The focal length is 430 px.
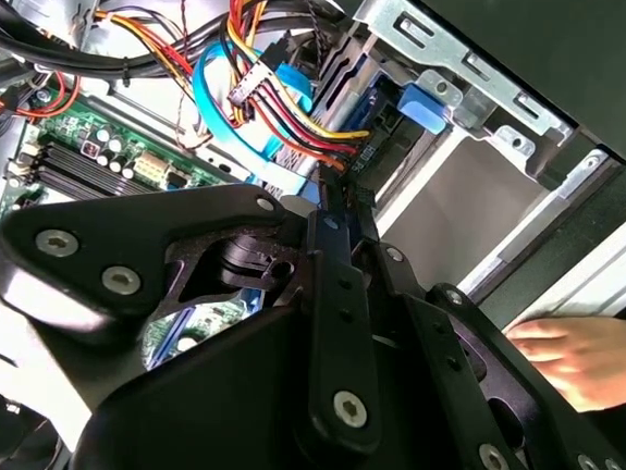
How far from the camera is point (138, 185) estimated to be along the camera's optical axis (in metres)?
0.307

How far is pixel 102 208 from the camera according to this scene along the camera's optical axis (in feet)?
0.267

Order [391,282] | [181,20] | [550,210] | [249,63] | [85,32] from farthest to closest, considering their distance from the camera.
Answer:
1. [181,20]
2. [85,32]
3. [550,210]
4. [249,63]
5. [391,282]

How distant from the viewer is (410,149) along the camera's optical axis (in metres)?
0.163

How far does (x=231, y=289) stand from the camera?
4.47 inches

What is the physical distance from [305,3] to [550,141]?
131 mm

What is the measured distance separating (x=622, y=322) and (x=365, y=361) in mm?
439

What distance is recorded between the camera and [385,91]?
6.05 inches

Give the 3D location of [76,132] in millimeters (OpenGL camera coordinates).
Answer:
(-163, 71, -291)

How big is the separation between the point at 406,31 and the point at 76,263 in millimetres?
108

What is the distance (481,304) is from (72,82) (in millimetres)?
269

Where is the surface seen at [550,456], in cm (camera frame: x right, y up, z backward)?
(4.4, -4.1, -8.1)

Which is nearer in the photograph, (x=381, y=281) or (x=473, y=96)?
(x=381, y=281)

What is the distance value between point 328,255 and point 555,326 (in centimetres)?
38.1

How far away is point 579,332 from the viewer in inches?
15.66

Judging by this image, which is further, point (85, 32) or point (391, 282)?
point (85, 32)

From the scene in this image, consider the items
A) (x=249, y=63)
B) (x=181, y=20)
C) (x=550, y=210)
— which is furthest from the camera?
(x=181, y=20)

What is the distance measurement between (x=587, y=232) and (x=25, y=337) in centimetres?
17.2

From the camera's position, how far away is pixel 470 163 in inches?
9.77

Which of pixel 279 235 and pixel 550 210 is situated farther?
pixel 550 210

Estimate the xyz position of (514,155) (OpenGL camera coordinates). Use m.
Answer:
(0.075, 0.030, -0.160)

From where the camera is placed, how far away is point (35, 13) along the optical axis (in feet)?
0.701

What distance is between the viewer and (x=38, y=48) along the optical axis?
19.4cm
